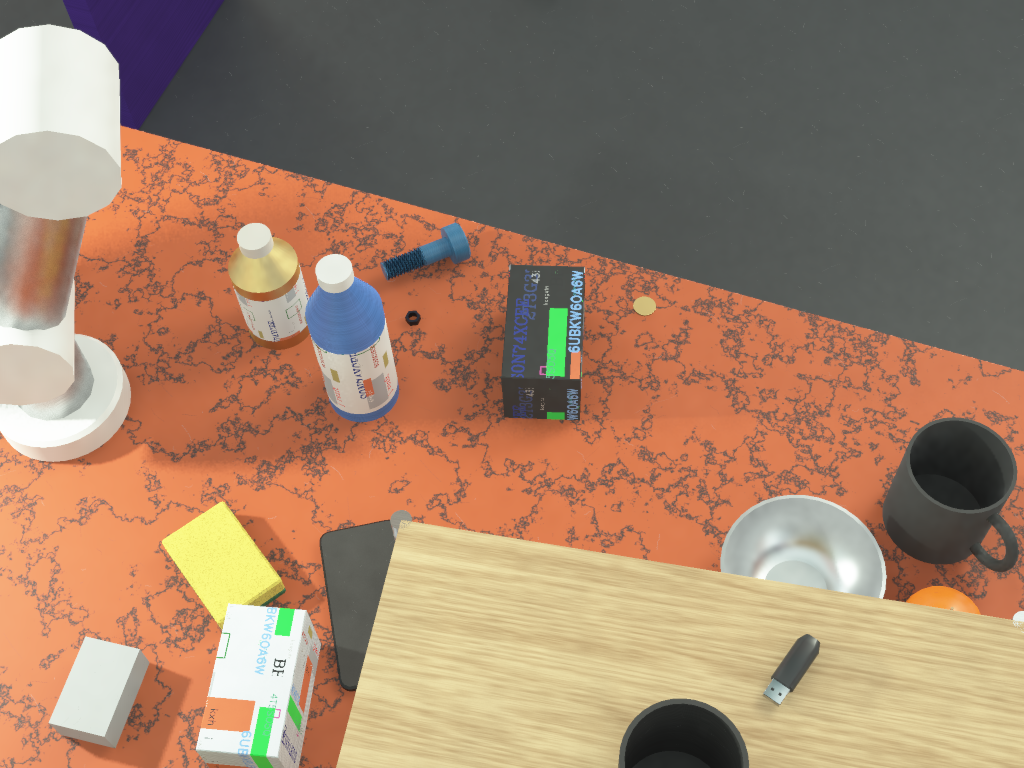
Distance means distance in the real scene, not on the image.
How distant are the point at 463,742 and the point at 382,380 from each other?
1.501 feet

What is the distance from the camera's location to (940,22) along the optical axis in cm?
237.5

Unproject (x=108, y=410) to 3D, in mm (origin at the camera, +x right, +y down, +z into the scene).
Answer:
(-364, 24, 1242)

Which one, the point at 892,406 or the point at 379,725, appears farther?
the point at 892,406

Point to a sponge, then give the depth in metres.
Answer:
[223, 563], 1.168 metres

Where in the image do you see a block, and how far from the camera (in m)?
(99, 692), 1.106 m

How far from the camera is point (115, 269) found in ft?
4.483

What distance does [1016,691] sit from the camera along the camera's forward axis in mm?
835

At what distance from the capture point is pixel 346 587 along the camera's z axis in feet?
3.842

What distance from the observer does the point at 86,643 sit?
1129mm

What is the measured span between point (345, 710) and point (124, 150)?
0.664 meters

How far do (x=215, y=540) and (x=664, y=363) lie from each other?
43.8cm

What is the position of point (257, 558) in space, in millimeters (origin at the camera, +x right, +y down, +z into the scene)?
(-216, 148, 1169)

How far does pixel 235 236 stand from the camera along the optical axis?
4.536ft

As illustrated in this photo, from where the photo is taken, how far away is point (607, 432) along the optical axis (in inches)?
49.21

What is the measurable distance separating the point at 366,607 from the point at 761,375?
42.1cm

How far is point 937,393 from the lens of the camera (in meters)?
1.259

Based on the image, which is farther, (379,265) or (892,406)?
(379,265)

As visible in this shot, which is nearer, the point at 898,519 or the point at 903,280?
the point at 898,519
